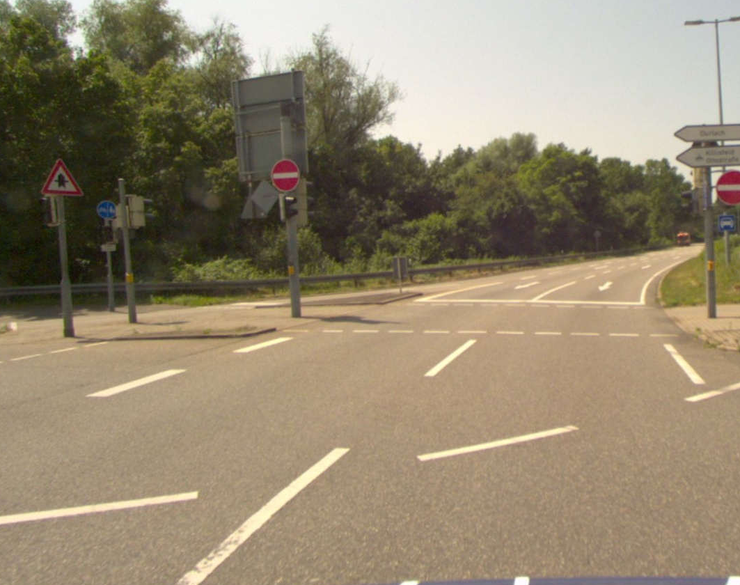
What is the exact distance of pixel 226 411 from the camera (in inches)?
292

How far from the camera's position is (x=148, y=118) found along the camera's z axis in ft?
107

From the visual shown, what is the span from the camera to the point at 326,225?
4373cm

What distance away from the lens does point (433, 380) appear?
8323mm

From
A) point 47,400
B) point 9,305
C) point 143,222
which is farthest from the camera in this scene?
point 9,305

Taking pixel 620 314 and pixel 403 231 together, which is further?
pixel 403 231

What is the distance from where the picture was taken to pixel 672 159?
12.2m

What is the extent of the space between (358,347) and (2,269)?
21.5m

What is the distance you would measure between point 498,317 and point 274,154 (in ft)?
21.5

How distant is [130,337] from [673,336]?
11.5m

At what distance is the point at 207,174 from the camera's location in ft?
104

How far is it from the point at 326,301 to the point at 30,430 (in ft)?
51.6

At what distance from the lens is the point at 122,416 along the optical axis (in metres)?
7.52

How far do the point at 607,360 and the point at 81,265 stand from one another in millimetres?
31879

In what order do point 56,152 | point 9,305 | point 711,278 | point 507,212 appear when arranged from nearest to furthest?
point 711,278, point 9,305, point 56,152, point 507,212

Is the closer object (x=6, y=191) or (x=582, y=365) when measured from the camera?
(x=582, y=365)

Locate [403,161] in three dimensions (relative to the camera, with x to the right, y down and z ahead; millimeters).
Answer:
(3195, -10503, 50964)

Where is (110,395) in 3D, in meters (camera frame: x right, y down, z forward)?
(-2.91, 1.20, 8.64)

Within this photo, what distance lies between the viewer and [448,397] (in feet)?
24.3

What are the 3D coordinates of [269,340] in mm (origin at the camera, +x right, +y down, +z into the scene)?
(-1692, 877, 12909)

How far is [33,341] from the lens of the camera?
627 inches

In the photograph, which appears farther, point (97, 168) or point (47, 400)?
point (97, 168)

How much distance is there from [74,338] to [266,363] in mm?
7035
